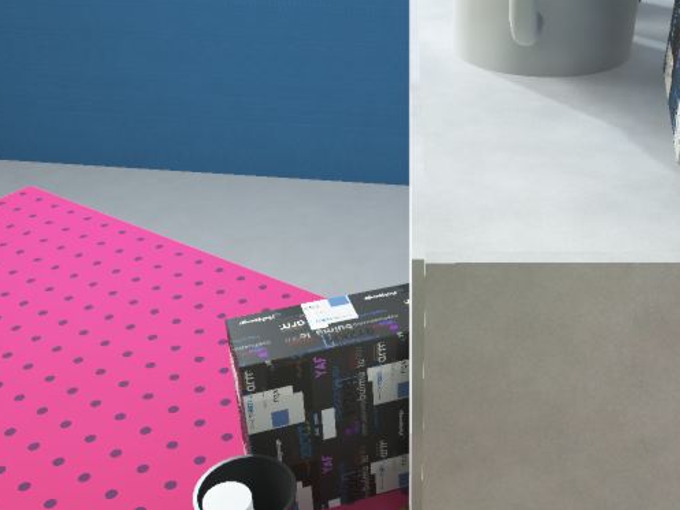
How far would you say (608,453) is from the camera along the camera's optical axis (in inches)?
9.62

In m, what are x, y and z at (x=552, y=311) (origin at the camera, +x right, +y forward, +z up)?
(0.058, 0.219, -0.015)

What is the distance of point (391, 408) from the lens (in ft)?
2.16

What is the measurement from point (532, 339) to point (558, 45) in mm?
155

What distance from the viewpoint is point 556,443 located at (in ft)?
0.80

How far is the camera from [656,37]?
378 mm

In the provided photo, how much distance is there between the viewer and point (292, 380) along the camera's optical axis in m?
0.61

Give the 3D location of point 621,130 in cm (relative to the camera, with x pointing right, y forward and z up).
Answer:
(10.0, 28.5, 4.4)

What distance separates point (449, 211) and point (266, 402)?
1.342 ft

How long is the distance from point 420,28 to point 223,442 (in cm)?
49.4

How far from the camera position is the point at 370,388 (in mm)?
641

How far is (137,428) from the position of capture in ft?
2.62

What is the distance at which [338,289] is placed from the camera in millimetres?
2468

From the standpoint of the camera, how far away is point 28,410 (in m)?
0.83

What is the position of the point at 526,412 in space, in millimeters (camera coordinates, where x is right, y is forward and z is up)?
(55, 238, -47)

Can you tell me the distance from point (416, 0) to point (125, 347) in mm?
591
